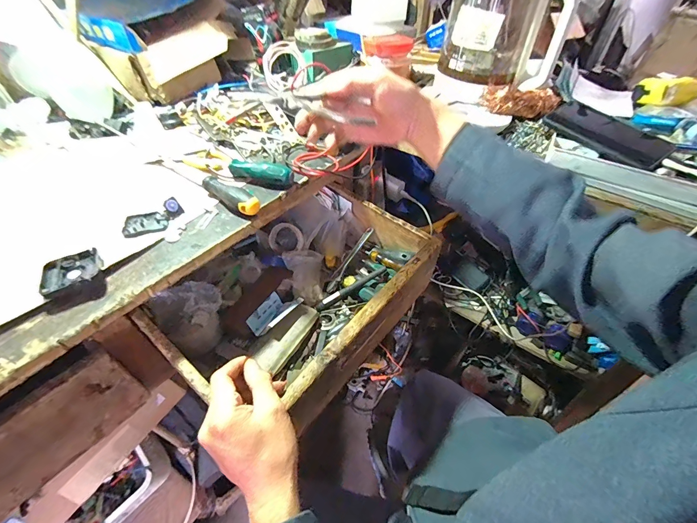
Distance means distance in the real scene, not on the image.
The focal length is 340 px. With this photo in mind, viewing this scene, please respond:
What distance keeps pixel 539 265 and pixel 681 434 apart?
21.4 cm

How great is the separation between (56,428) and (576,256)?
0.60 m

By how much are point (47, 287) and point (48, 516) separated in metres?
0.53

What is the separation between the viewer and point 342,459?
39.85 inches

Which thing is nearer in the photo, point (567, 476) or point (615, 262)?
point (567, 476)

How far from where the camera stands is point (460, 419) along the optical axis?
1.874ft

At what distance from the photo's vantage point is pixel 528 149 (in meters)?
0.54

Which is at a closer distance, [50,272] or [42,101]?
[50,272]

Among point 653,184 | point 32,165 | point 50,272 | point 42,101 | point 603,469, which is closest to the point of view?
point 603,469

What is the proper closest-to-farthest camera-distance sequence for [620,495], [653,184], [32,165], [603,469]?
[620,495] → [603,469] → [653,184] → [32,165]

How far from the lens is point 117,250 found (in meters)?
0.40

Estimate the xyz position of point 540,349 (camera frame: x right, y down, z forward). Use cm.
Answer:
(41.7, 19.2, 74.2)

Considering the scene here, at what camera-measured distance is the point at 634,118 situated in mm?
543

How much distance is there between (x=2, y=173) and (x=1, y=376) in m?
0.37

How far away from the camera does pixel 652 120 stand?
0.53 metres

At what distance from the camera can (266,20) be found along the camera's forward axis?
2.148 ft

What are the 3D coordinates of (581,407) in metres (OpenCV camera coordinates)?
(0.486, 0.304, 0.715)

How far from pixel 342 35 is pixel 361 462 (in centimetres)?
114.5

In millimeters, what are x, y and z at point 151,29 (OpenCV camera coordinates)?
(-367, -432, 637)

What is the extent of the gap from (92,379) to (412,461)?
64.9 centimetres

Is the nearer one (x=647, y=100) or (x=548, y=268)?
(x=548, y=268)

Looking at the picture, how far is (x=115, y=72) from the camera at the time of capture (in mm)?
656

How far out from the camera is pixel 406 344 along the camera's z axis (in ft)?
3.57
